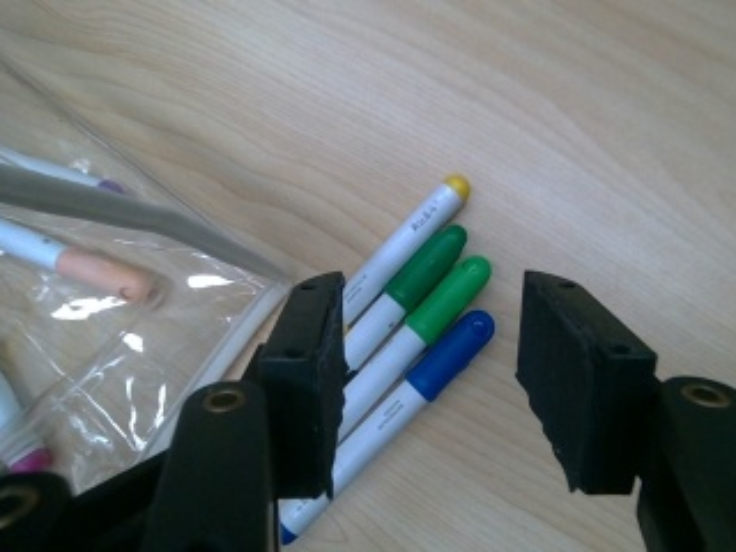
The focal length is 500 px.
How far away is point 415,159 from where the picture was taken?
25.6 centimetres

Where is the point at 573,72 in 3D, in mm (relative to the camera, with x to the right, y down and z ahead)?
(108, -107, 257)

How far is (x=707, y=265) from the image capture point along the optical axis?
23.3cm

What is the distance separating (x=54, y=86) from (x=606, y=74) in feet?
0.981

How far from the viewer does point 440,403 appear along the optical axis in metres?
0.233

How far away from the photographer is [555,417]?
8.7 cm

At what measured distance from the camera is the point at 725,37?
254mm

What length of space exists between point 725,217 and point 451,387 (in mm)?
159

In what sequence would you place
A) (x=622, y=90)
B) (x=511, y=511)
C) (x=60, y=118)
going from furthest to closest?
(x=60, y=118), (x=622, y=90), (x=511, y=511)

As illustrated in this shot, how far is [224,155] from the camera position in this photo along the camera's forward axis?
0.870 ft

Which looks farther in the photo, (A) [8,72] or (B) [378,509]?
(A) [8,72]

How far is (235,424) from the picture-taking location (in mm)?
67

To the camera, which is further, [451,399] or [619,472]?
[451,399]

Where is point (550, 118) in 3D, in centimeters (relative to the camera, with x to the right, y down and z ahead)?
(9.5, -8.2, 25.4)

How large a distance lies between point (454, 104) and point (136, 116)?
0.558ft

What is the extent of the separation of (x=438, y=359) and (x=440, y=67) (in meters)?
0.154

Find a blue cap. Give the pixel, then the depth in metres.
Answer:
(458,343), 0.223 metres

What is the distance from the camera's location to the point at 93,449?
0.795ft

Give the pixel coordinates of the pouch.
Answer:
(134, 346)
